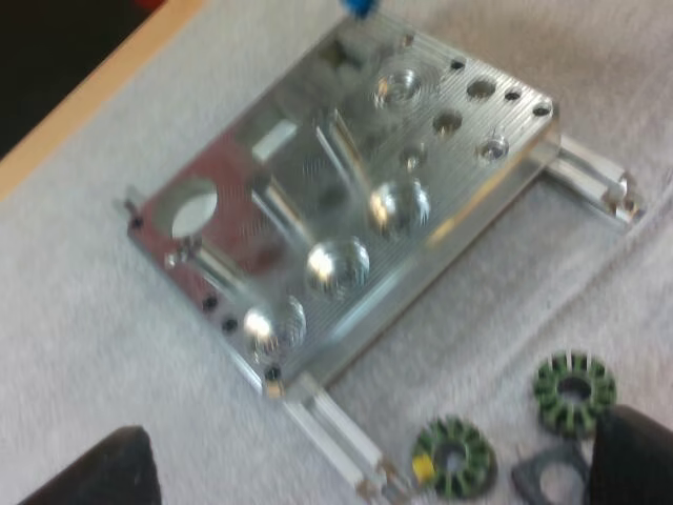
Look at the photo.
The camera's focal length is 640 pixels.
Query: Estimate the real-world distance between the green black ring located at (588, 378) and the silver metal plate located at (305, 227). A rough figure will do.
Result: 7 in
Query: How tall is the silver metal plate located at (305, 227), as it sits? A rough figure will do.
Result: 4 in
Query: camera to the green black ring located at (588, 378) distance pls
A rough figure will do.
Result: 13 in
